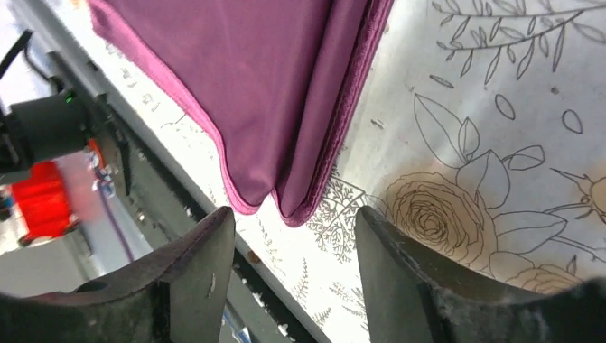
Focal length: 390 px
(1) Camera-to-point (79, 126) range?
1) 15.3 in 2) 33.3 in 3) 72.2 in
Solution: 1
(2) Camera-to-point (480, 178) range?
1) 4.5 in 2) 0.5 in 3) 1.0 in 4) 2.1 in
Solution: 1
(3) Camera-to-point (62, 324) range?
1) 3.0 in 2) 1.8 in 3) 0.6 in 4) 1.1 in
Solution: 2
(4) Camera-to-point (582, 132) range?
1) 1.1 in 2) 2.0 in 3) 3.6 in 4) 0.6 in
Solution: 3
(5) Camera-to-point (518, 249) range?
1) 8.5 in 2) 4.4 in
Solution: 2
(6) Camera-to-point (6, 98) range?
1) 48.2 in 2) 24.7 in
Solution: 2
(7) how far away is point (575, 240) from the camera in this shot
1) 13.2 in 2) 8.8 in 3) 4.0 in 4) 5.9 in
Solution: 3
